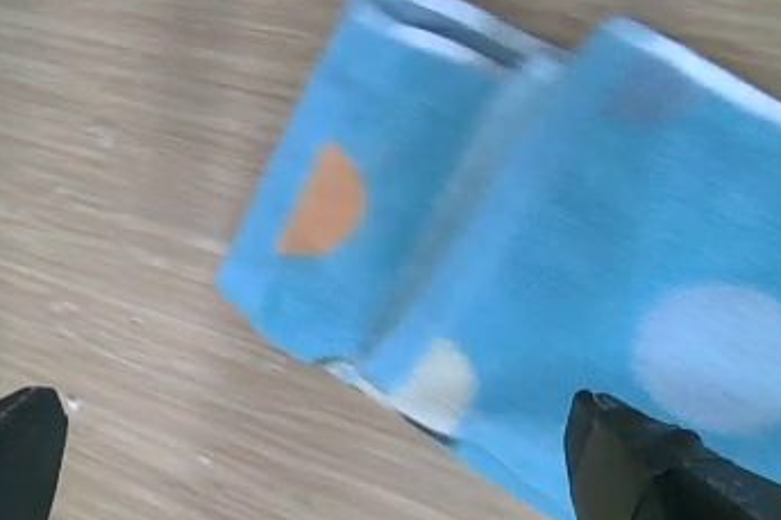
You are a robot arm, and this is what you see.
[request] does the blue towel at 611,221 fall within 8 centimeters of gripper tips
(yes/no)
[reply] no
